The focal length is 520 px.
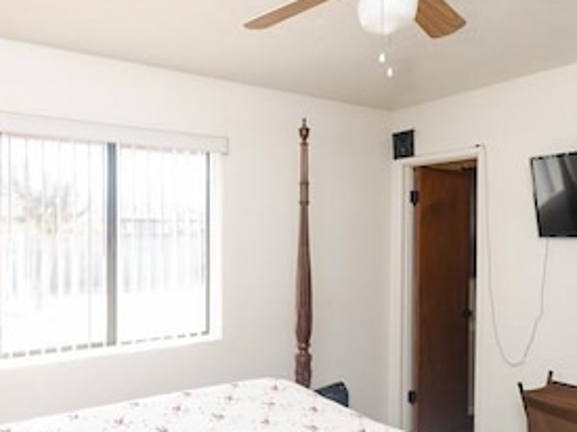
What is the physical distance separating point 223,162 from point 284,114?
562 mm

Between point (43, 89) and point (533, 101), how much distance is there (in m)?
2.68

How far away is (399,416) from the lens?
12.4 feet

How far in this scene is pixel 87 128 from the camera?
2.67m

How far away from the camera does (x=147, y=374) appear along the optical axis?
2833 mm

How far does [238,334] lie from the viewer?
10.4 feet

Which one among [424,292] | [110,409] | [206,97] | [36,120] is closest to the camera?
[110,409]

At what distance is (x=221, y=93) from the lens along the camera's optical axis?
3.16 m

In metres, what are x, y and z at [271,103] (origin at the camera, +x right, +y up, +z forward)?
(-0.12, 0.71, 3.36)

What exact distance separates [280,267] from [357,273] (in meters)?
0.66

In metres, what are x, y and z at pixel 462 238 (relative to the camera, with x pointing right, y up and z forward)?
(1.35, -0.18, 4.13)

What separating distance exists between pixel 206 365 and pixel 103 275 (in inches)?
31.8

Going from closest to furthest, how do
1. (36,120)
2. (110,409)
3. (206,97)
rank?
(110,409)
(36,120)
(206,97)

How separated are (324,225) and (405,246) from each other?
0.69 meters

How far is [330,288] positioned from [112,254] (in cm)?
149

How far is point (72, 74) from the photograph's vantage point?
2.64 m

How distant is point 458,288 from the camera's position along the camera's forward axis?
4.11m

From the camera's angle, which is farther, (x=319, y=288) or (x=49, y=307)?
(x=319, y=288)

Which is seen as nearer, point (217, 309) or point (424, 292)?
point (217, 309)

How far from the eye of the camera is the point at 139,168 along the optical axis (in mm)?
2932

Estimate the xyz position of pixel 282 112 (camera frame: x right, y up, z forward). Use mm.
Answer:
(-52, 668, 3407)

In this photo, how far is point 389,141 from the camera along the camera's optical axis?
395 centimetres

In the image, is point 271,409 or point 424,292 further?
point 424,292
